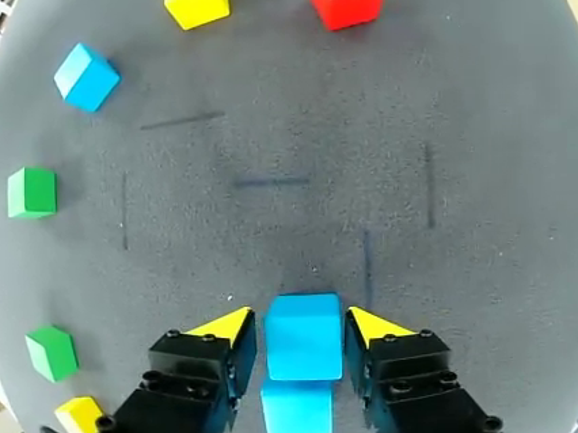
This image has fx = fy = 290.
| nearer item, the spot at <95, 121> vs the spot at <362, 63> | spot at <362, 63> |
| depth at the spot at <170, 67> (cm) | 14 |
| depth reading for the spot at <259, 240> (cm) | 14 |
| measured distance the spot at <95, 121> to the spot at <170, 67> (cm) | 6 |
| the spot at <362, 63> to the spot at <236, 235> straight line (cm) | 11 |
